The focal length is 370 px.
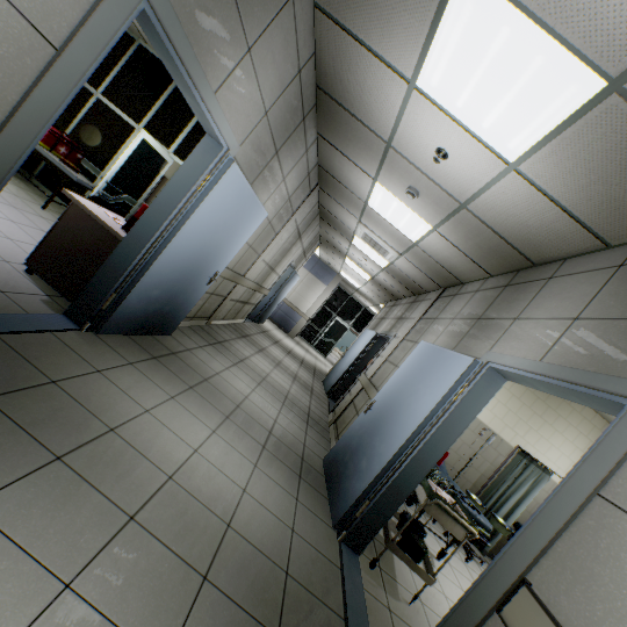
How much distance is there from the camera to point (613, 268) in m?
2.68

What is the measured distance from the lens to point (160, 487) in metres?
2.29

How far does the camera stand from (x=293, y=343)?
14.4 m

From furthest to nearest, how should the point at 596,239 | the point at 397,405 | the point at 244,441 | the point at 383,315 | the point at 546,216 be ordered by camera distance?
the point at 383,315, the point at 397,405, the point at 244,441, the point at 546,216, the point at 596,239

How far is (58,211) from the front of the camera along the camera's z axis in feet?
21.2

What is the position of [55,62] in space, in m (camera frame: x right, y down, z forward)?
(-1.10, -1.07, 1.64)

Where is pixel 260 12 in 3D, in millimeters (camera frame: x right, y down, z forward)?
(-350, -1993, 2546)

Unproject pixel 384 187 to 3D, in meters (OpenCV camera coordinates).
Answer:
(0.93, -1.63, 4.90)

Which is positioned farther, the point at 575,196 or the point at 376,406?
the point at 376,406

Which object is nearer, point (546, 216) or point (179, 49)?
point (179, 49)

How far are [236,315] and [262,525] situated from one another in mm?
6459

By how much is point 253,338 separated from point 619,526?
822 centimetres

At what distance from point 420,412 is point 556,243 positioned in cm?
194

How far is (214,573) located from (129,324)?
2.58 meters

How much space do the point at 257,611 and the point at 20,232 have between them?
4.69 meters

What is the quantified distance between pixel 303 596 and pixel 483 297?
12.4 ft

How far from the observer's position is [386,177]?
182 inches

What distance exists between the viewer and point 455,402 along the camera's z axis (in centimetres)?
327

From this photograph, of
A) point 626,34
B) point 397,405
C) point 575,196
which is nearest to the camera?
point 626,34

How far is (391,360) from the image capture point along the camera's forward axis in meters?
6.39

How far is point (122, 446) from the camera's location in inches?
93.3

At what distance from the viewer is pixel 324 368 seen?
14424mm

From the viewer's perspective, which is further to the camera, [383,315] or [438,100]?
[383,315]
